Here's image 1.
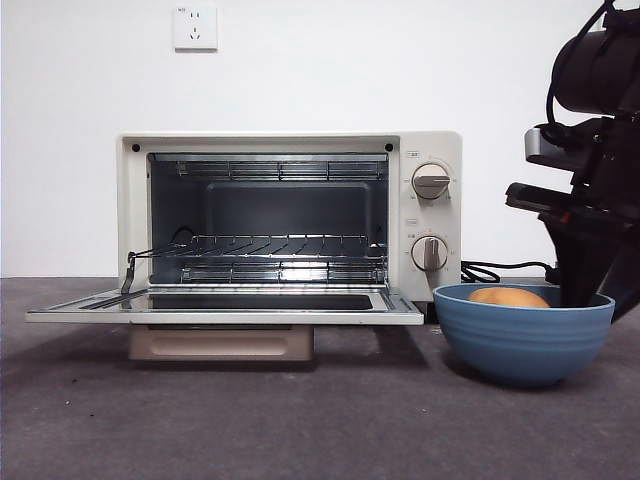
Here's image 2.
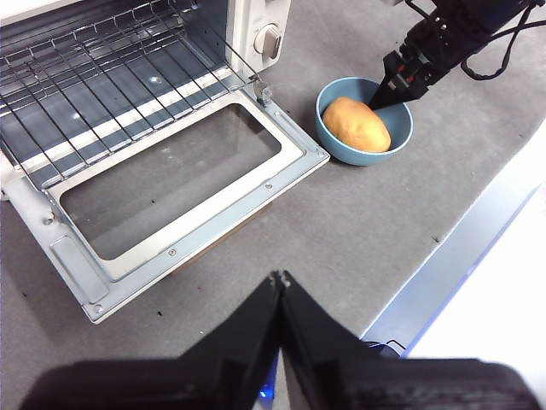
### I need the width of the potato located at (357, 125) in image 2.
5.0 centimeters

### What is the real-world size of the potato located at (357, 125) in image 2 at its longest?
8.9 centimeters

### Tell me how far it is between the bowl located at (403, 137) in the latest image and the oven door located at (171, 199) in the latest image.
28.1 centimeters

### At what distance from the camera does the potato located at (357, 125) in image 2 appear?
45.5 centimeters

